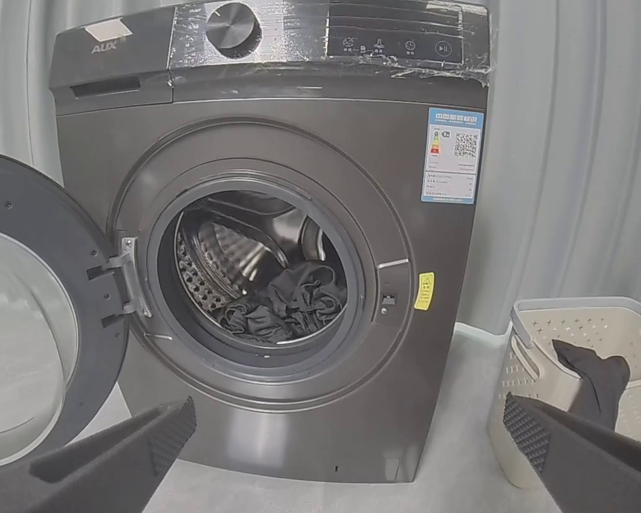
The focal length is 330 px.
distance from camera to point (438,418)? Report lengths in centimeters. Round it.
Looks like 78 centimeters.

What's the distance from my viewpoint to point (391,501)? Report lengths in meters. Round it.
The depth is 0.59 meters.

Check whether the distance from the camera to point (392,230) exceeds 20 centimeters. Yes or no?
Yes.

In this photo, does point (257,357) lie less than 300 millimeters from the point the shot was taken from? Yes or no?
No.

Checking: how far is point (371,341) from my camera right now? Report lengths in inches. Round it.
19 inches.

